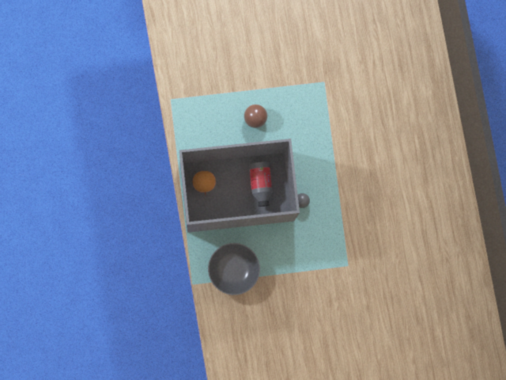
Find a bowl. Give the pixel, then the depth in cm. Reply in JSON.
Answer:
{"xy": [233, 268], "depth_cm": 426.8}

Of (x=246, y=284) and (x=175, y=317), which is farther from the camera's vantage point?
(x=175, y=317)

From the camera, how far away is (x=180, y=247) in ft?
16.094

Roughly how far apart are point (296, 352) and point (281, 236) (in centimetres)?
32.4

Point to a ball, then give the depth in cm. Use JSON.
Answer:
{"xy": [255, 115], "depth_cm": 425.9}

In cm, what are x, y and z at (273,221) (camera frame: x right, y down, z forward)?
(5.8, 8.6, 422.9)

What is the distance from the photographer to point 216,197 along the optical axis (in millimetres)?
4291

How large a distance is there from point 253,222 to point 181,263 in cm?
74.1

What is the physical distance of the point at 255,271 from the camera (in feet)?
13.928

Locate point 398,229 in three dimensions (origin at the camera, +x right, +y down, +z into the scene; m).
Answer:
(0.406, 0.109, 4.303)

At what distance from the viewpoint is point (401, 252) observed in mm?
4295

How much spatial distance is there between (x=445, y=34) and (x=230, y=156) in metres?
0.705

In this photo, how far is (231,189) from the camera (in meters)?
4.296

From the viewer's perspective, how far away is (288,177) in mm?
4238

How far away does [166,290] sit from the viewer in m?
4.887

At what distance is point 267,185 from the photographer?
167.27 inches

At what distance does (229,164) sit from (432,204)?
1.905 ft

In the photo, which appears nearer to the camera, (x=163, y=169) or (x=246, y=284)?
(x=246, y=284)

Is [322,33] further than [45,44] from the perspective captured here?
No
